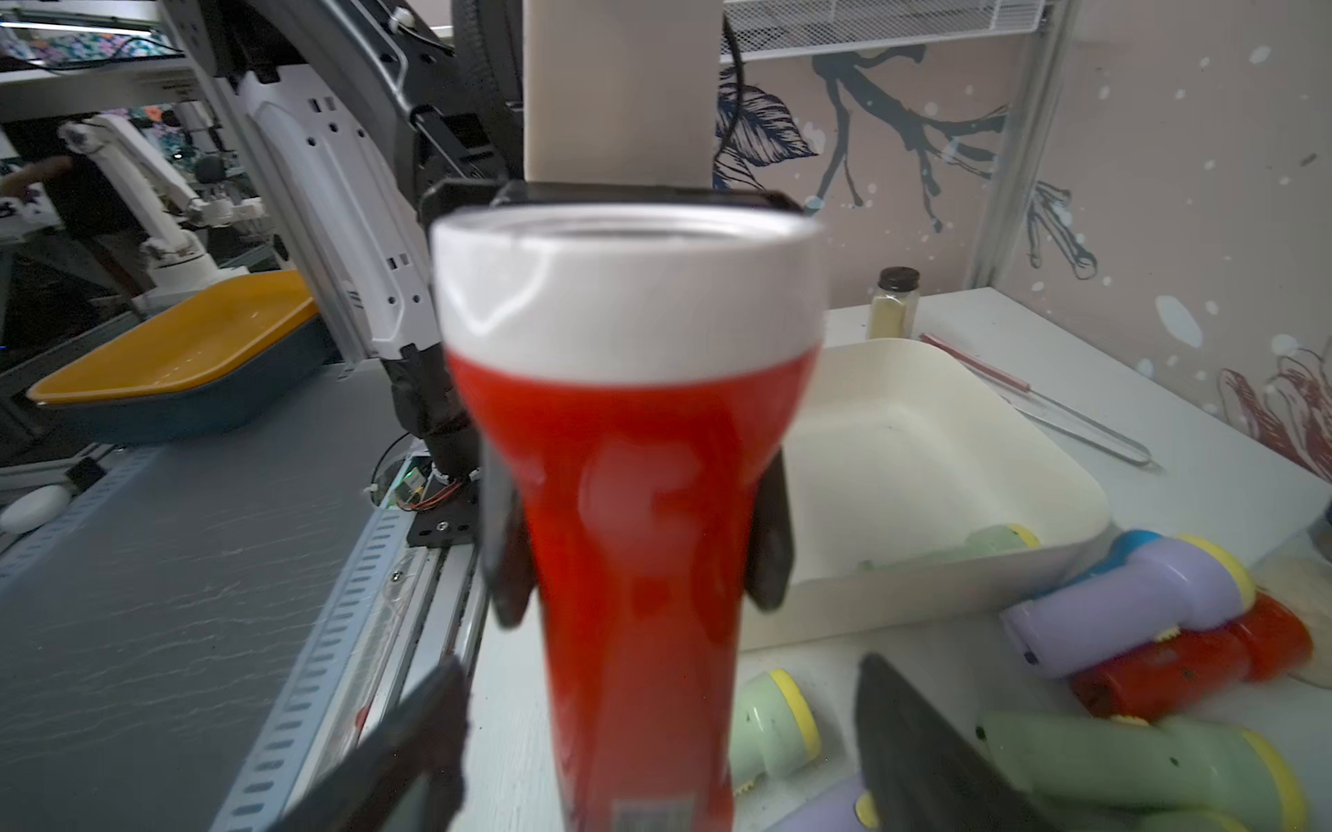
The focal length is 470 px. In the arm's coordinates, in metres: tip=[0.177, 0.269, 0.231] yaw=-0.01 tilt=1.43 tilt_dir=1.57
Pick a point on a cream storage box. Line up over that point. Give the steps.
Cream storage box: pixel (902, 597)
Where the gripper would land: below the image
Error right in the image ≈ 0.143 m
Error up in the image ≈ 0.134 m
Image right, in the arm's axes = (cos(yaw), sin(yaw)) = (cos(-0.01), sin(-0.01)) = (1.000, -0.010)
Image up, in the arm's axes = (-sin(yaw), cos(yaw)) = (0.010, 1.000)
Move = error right · image right + error up · image up = 0.143 · (1.000, -0.010) + 0.134 · (0.010, 1.000) = (0.144, 0.133) m
New position = tip + move = (0.177, 0.269) + (0.144, 0.133) = (0.321, 0.402) m
Length of the move = √(0.144² + 0.133²) = 0.196 m
Lined up to begin with (within 0.02 m)? 0.196 ≥ 0.02, so no
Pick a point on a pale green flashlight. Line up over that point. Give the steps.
Pale green flashlight: pixel (996, 539)
Where the gripper would land: below the image
Error right in the image ≈ 0.223 m
Error up in the image ≈ 0.175 m
Image right, in the arm's axes = (cos(yaw), sin(yaw)) = (cos(-0.01), sin(-0.01)) = (1.000, -0.010)
Image up, in the arm's axes = (-sin(yaw), cos(yaw)) = (0.010, 1.000)
Move = error right · image right + error up · image up = 0.223 · (1.000, -0.010) + 0.175 · (0.010, 1.000) = (0.225, 0.173) m
New position = tip + move = (0.177, 0.269) + (0.225, 0.173) = (0.402, 0.442) m
Length of the move = √(0.225² + 0.173²) = 0.284 m
Lined up to begin with (within 0.02 m)? 0.284 ≥ 0.02, so no
